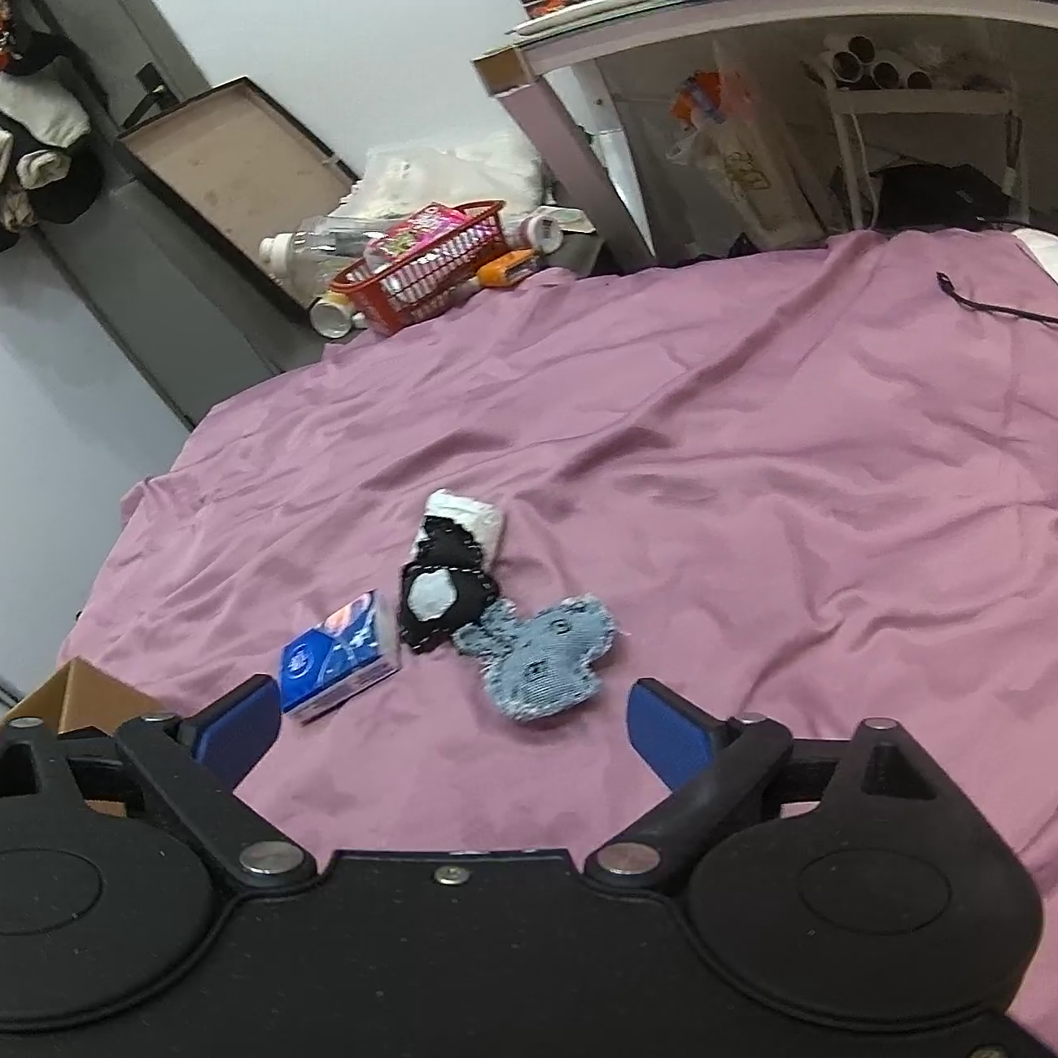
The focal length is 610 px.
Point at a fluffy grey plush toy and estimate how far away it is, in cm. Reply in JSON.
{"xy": [540, 659], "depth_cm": 24.9}
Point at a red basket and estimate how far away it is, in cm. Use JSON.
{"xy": [409, 291], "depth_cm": 62.8}
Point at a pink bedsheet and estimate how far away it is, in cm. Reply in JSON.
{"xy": [811, 475], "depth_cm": 26.3}
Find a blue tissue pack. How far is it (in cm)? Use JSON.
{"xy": [337, 659], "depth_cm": 31.1}
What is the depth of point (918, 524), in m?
0.220
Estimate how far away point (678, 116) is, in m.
0.651
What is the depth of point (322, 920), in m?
0.048
